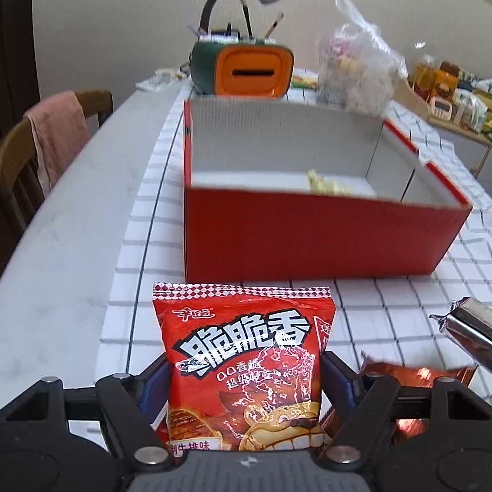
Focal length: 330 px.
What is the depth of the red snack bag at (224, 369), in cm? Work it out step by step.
True size ≈ 6.0 cm
Opposite edges: (171, 369), (318, 369)
Size in the image = 318 - 171 = 147 px
Depth = focal length · true size / size in the image = 330 · 6.0 / 147 = 13.5 cm
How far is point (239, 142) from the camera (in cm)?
40.2
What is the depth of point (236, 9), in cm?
77.1
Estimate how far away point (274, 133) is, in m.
0.400
